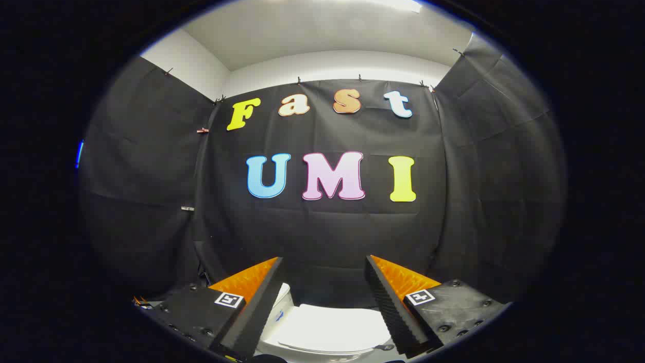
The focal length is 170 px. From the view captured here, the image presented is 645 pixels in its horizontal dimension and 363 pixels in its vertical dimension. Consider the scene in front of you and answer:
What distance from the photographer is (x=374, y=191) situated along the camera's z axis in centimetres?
95.0

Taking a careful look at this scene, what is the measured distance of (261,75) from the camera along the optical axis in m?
1.541

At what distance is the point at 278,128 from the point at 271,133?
0.067 meters

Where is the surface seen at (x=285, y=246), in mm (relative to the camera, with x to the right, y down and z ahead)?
(-223, 442, 928)

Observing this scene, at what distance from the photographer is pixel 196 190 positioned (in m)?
1.028

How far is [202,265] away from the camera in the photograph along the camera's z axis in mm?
899

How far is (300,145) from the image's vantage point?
109.5 centimetres

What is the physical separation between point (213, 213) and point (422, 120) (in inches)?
68.56

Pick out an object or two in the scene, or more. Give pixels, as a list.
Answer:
- white toilet lid (334, 329)
- white ceiling (321, 32)

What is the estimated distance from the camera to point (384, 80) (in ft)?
4.110

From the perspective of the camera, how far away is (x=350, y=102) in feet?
3.912

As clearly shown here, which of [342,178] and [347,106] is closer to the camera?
[342,178]

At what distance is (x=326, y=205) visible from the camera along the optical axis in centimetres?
95.3

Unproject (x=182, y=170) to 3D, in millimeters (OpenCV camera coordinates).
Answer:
(-1021, -104, 919)

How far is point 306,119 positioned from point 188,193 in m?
1.086

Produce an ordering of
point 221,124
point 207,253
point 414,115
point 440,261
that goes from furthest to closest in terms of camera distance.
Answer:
point 221,124, point 414,115, point 207,253, point 440,261

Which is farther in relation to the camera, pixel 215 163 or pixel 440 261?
pixel 215 163

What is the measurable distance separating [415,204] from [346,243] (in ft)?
1.615
